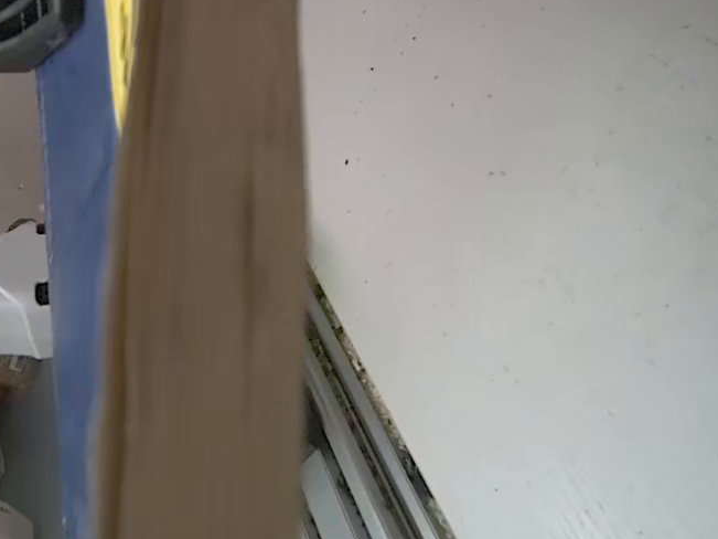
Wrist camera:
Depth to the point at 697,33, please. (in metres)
around 0.361m
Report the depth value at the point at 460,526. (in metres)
around 0.365m
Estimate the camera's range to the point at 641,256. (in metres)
around 0.348m
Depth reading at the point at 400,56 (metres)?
around 0.489m
